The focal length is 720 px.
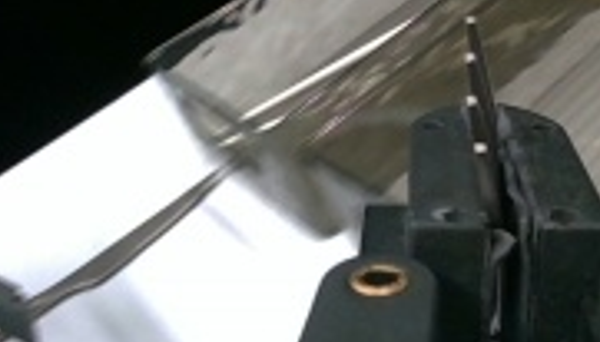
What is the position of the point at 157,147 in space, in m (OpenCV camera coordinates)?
(-0.098, -0.018, 0.531)

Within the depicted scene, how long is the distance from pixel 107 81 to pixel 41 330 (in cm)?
83.5

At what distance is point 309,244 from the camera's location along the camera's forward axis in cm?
38.8

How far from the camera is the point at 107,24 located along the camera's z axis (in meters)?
1.177

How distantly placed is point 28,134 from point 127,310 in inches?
33.63

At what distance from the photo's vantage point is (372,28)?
0.534 m

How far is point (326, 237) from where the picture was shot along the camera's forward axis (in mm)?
385

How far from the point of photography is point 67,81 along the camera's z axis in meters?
1.185

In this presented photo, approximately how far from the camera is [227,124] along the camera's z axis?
1.281 ft

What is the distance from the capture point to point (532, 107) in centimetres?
39.0

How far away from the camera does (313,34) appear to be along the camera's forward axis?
1.673 ft

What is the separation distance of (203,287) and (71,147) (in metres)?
0.236

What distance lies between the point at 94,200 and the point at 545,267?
18.35 inches

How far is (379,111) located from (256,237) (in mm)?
102

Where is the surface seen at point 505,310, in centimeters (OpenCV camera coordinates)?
(2.4, 1.6, 8.3)

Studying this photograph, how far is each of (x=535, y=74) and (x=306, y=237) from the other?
0.161m

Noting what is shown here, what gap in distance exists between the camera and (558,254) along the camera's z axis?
0.239 ft

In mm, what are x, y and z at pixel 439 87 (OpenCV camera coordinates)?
(75, -45, 379)
